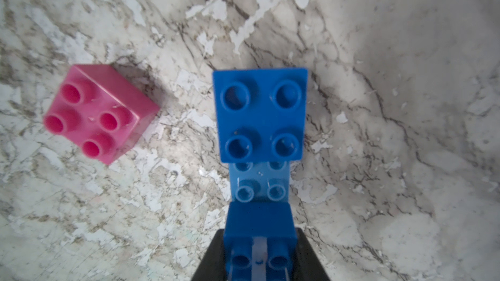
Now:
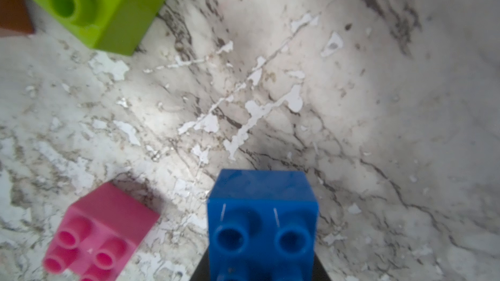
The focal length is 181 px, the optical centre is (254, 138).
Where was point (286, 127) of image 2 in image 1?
[291, 24]
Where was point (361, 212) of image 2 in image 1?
[347, 122]
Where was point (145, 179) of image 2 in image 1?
[148, 66]
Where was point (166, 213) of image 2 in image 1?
[166, 106]
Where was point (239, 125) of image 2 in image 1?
[247, 15]
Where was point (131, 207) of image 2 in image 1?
[133, 90]
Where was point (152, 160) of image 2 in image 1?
[157, 45]
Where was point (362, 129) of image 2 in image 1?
[358, 35]
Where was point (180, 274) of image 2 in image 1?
[175, 173]
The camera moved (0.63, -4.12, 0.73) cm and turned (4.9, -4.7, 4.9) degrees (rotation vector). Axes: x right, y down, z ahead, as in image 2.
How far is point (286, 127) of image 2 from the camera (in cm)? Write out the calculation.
Same point in image 1: (291, 24)
Lens distortion: small, but non-square pixels can throw off triangulation
Depth: about 8.3 cm
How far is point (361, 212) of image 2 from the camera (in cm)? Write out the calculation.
Same point in image 1: (347, 122)
Lens distortion: small
With the camera's turn undone = (347, 122) rotated by (-4.9, 4.7, -4.9) degrees = (365, 128)
Shift in y = 128 - 212 = -84 px
Pixels from centre = 128 - 138 = -10 px
Depth = (focal length * move down - pixels from centre * move ahead) / shift = (181 * (-4.12) - (-10) * 0.73) / (-84) = (-745.72 - (-7.3)) / (-84) = -738.42 / (-84) = 8.8 cm
